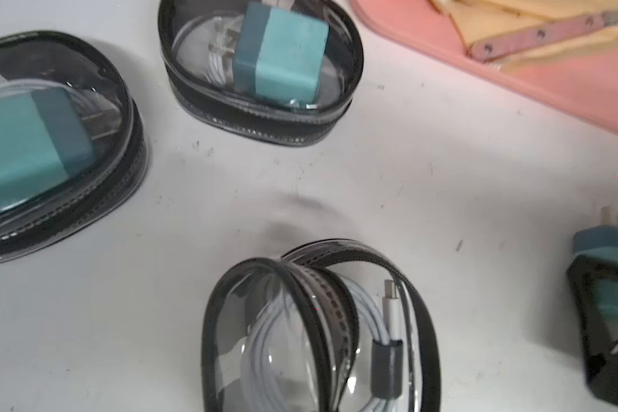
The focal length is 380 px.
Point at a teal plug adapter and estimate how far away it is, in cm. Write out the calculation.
Location: (280, 48)
Opposite edges: (237, 43), (321, 66)
Size in the image = sqrt((321 - 237)**2 + (66 - 43)**2) = 87 px
Actual size ~ 4.4 cm
Depth = focal length * actual size / size in the image = 380 * 4.4 / 87 = 19.2 cm
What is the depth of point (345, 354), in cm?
10.1
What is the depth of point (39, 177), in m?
0.150
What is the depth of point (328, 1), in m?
0.203
